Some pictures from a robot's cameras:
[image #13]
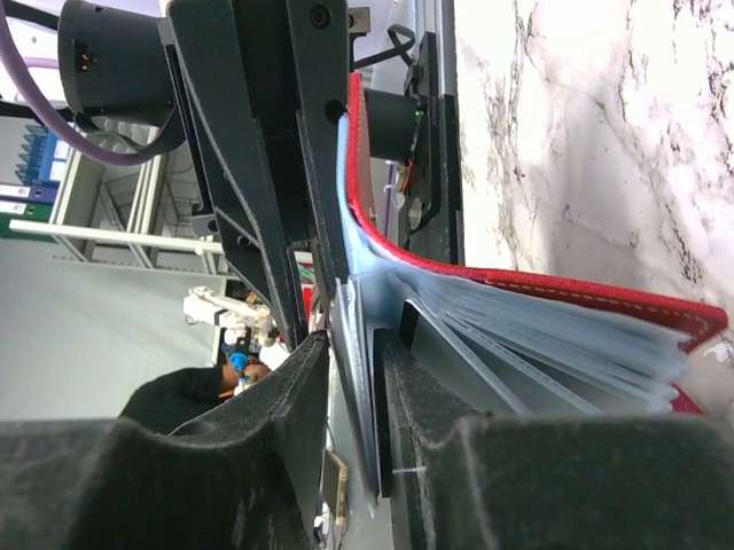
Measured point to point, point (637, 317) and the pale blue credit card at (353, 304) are 8 centimeters apart.
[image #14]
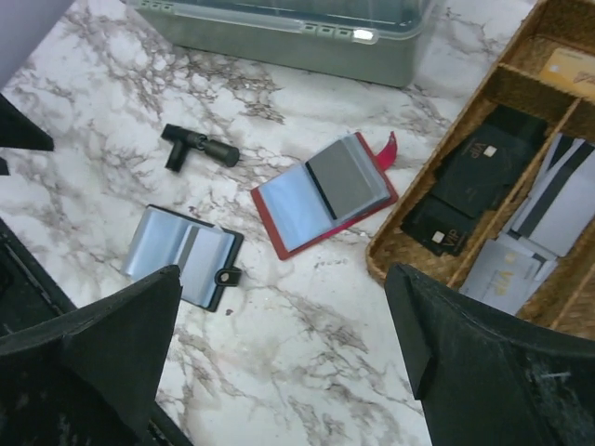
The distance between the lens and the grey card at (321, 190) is 44 centimeters.
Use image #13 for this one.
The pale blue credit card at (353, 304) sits 14 centimeters from the camera.
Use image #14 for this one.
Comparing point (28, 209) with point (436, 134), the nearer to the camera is point (436, 134).
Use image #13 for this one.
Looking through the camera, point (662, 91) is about 17 centimeters away.
